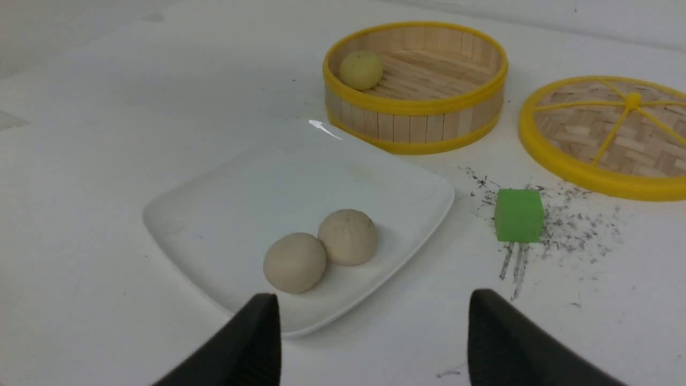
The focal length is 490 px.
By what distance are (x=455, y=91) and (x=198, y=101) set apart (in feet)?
1.144

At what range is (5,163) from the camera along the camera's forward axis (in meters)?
0.591

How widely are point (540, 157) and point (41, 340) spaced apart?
491 mm

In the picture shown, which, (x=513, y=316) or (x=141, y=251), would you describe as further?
(x=141, y=251)

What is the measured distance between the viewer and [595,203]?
470 mm

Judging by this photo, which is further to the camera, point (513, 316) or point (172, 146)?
point (172, 146)

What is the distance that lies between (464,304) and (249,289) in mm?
179

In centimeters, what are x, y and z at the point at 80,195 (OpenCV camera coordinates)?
(-29.6, -0.6, 53.1)

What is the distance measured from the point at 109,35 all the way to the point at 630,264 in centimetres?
90.3

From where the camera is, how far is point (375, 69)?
60.7 centimetres

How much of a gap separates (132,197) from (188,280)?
0.165 metres

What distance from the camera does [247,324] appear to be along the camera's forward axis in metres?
0.098

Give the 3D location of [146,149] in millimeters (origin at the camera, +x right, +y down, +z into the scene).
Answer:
(-252, -64, 592)

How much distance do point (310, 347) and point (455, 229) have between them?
178 mm

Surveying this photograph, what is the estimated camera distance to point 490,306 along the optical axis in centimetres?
10.4

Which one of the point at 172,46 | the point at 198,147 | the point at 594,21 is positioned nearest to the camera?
the point at 198,147

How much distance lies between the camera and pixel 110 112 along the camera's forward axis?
0.668m

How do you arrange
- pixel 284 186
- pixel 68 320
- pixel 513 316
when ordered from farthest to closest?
pixel 284 186 → pixel 68 320 → pixel 513 316

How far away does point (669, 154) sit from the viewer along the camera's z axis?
18.81 inches

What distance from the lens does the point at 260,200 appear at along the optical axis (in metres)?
0.500

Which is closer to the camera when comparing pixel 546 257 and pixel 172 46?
pixel 546 257

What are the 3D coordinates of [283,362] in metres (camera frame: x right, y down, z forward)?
(-0.052, 0.119, 0.361)

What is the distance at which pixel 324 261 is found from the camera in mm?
402
